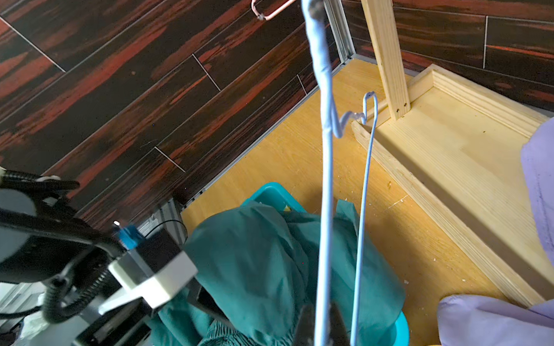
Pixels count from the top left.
<question>I want to know how far pixel 542,196 is from the camera. In centimetres, please.</question>
<answer>33.2 cm.</answer>
<question>What's the depth to pixel 98,57? In centimetres, please.</question>
<answer>62.1 cm.</answer>
<question>Estimate the distance between the camera and pixel 198,322. In centimetres, please.</question>
<answer>39.0 cm.</answer>
<question>What distance is pixel 404,261 from the camera at? In centimetres, please.</question>
<answer>40.9 cm.</answer>
<question>Does the gap between the lens and pixel 264,93 exceed 200 cm? (Y/N)</question>
<answer>N.</answer>
<question>Is the distance from the camera to pixel 66,343 greater than the distance to pixel 67,28? (Y/N)</question>
<answer>Y.</answer>
